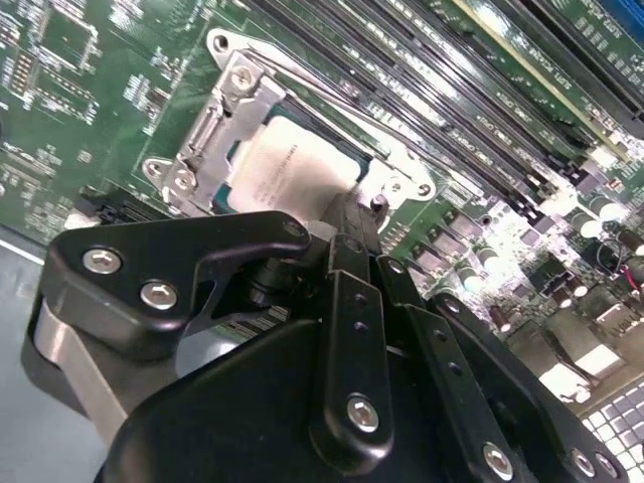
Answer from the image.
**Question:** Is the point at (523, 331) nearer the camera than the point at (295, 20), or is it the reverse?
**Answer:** The point at (295, 20) is nearer.

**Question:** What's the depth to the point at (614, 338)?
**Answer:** Depth: 18.1 cm.

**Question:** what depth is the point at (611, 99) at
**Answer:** Around 14.0 cm.

